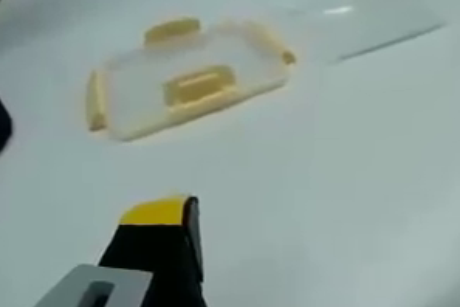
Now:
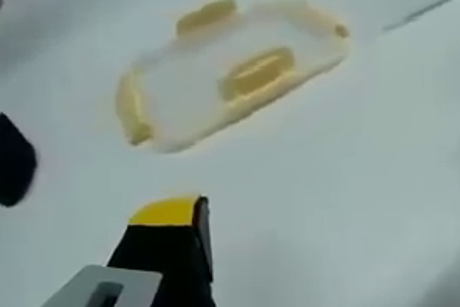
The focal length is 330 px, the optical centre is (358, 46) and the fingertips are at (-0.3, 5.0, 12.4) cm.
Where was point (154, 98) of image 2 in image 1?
[116, 94]
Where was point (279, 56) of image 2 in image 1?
[219, 74]
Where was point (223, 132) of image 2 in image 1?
[167, 132]
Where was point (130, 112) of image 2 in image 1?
[94, 103]
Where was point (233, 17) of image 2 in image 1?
[194, 34]
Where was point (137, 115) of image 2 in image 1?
[98, 106]
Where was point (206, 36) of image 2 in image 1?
[168, 47]
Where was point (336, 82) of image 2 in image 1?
[277, 103]
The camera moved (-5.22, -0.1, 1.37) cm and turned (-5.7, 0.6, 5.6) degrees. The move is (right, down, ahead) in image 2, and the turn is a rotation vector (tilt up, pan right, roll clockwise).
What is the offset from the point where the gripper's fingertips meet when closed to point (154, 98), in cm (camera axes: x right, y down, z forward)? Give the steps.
Match in image 1: (116, 94)
Lens distortion: too large to triangulate
Estimated depth ≈ 22.6 cm
Right of the camera ≈ -16.4 cm
Down from the camera ≈ 4.2 cm
From the fingertips = (right, down, depth) - fingertips = (-16.4, 4.2, 22.6) - (-0.3, 5.0, 12.4) = (-16.1, -0.8, 10.2) cm
Would closing now pinch that exact spot? no
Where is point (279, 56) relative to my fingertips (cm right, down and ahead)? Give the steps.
Match in image 1: (219, 74)
Lens distortion: too large to triangulate
Estimated depth ≈ 22.9 cm
Right of the camera = (x - centre x) · depth / focal length = (279 - 358) · 22.9 / 330 = -5.5 cm
Down from the camera = (y - centre y) · depth / focal length = (56 - 46) · 22.9 / 330 = 0.7 cm
From the fingertips = (right, down, depth) - fingertips = (-5.5, 0.7, 22.9) - (-0.3, 5.0, 12.4) = (-5.2, -4.3, 10.5) cm
Would closing now pinch that exact spot? no
